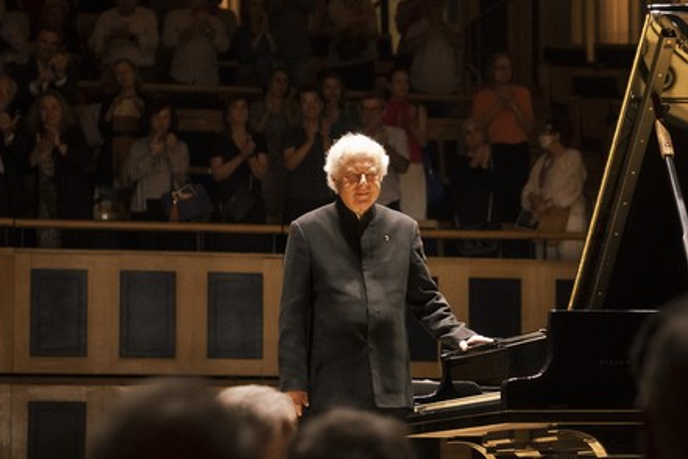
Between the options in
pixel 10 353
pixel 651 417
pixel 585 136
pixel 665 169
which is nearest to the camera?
pixel 651 417

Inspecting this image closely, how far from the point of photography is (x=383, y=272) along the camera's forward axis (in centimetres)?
663

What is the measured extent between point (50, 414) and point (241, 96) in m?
2.89

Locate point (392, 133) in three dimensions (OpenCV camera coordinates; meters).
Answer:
(0.28, -0.56, 11.37)

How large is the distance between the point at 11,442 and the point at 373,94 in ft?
11.0

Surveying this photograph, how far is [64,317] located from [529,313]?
2612 millimetres

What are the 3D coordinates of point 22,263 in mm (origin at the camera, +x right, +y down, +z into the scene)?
(-1762, 184, 10776)

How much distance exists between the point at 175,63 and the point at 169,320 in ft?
8.22

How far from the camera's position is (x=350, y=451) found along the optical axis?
8.27ft

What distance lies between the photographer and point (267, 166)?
11.1 m

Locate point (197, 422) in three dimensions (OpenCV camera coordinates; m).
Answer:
(-0.13, 0.17, 1.75)

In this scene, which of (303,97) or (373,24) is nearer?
(303,97)

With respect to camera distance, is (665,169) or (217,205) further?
(217,205)

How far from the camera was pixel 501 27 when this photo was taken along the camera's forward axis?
18378mm

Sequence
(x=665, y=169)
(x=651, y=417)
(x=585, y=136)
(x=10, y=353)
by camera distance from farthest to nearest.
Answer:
(x=585, y=136), (x=10, y=353), (x=665, y=169), (x=651, y=417)

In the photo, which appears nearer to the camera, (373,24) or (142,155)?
(142,155)

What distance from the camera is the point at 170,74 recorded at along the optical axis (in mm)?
12937

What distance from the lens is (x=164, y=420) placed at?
5.74 ft

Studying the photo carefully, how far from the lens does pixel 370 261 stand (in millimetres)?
6639

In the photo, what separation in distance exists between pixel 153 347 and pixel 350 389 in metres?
4.43

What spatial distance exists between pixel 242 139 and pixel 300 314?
4.62 m

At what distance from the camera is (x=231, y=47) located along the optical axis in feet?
43.0

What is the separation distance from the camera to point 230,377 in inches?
429
